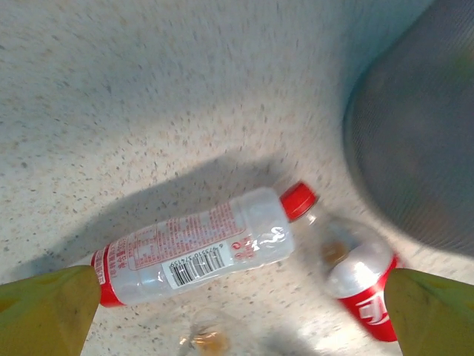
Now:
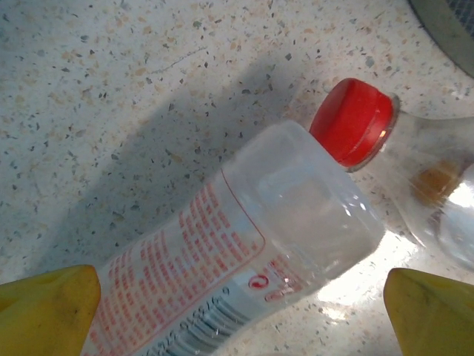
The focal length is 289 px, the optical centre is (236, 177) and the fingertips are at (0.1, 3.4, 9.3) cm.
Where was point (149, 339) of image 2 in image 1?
[179, 255]
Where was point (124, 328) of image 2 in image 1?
[169, 247]
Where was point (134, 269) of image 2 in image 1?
[181, 225]
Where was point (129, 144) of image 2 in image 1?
[186, 170]
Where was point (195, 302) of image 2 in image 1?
[205, 246]
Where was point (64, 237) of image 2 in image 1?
[130, 204]
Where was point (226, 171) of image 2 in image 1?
[237, 199]
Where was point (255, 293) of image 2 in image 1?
[232, 250]
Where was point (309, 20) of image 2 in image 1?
[297, 147]
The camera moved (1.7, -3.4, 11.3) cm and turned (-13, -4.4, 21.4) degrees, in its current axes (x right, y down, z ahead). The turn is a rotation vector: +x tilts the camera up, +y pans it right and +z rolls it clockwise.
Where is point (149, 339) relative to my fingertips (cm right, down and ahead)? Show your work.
Match in image 1: (179, 255)
Lens distortion: small
Without the rotation = (179, 255) rotated by (13, 4.4, -21.4) degrees = (222, 199)
Shift in y = 199 - 339 = -140 px
Pixels from centre = 199 - 177 = 22 px
Depth = (focal length × move down - pixels from centre × move ahead) / shift = (289 × (-3.4) - 22 × 11.3) / (-140) = (-982.6 - 248.6) / (-140) = -1231.2 / (-140) = 8.8 cm
Right of the camera = (x - centre x) × depth / focal length = (149 - 236) × 8.8 / 289 = -2.6 cm
Down from the camera = (y - centre y) × depth / focal length = (339 - 177) × 8.8 / 289 = 4.9 cm
Offset = (right, down, depth) - fingertips = (-2.6, 4.9, 8.8) - (0.1, 3.4, 9.3) = (-2.7, 1.5, -0.5) cm
Is that point where the fingertips would close? maybe
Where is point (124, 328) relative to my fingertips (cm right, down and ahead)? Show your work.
Match in image 1: (169, 247)
Lens distortion: small
Without the rotation = (169, 247) rotated by (13, 4.4, -21.4) degrees = (210, 196)
Shift in y = 196 - 328 = -132 px
Pixels from centre = 196 - 177 = 19 px
Depth = (focal length × move down - pixels from centre × move ahead) / shift = (289 × (-3.4) - 19 × 11.3) / (-132) = (-982.6 - 214.7) / (-132) = -1197.3 / (-132) = 9.1 cm
Right of the camera = (x - centre x) × depth / focal length = (124 - 236) × 9.1 / 289 = -3.5 cm
Down from the camera = (y - centre y) × depth / focal length = (328 - 177) × 9.1 / 289 = 4.8 cm
Offset = (right, down, depth) - fingertips = (-3.5, 4.8, 9.1) - (0.1, 3.4, 9.3) = (-3.6, 1.4, -0.2) cm
Is that point where the fingertips would close? maybe
